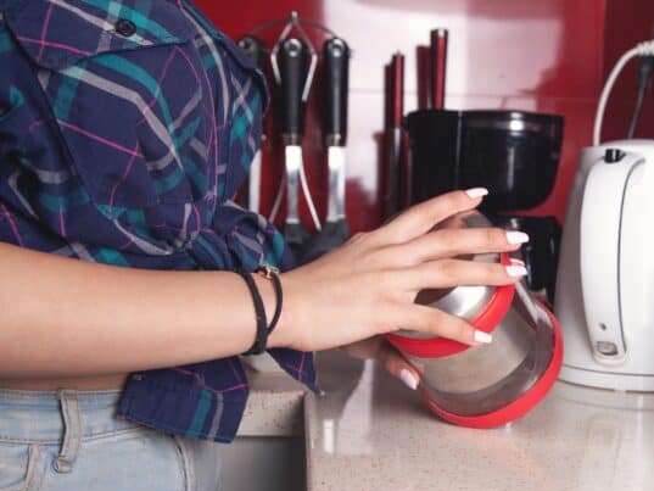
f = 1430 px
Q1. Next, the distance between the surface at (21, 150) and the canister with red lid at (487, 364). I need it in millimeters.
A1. roughly 392mm

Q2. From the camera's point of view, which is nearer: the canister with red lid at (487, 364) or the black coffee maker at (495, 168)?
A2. the canister with red lid

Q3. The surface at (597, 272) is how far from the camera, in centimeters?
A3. roughly 127.1cm

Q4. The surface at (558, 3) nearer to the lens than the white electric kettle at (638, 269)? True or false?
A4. false

